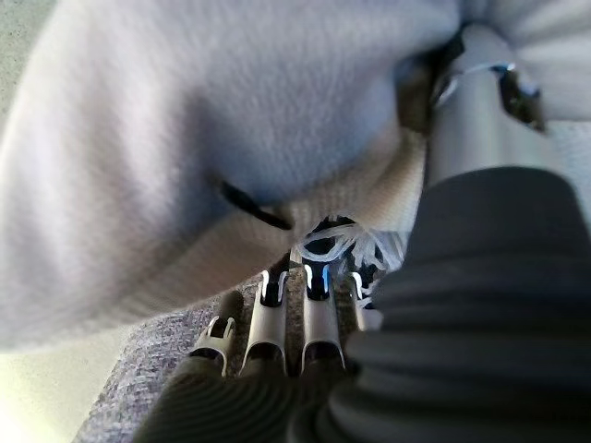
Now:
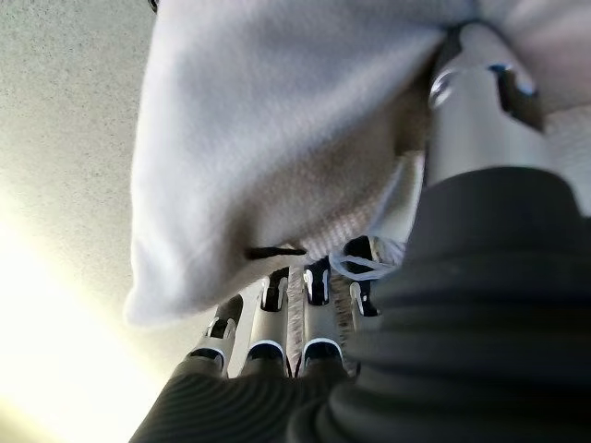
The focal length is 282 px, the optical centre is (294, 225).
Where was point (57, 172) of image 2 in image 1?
out of view
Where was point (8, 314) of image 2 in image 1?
out of view
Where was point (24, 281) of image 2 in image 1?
out of view
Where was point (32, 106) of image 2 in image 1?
out of view
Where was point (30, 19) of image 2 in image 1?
out of view
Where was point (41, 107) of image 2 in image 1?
out of view
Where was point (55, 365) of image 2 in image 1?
out of view
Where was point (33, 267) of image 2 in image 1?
out of view
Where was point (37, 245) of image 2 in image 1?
out of view
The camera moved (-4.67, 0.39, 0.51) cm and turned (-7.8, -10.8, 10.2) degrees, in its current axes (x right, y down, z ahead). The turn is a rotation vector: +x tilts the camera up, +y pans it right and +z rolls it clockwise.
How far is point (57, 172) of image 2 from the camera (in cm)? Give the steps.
Match in image 1: out of view, so can't triangulate
Estimated depth ≈ 40.1 cm
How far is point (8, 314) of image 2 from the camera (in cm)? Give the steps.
Match in image 1: out of view, so can't triangulate
Estimated depth ≈ 53.9 cm
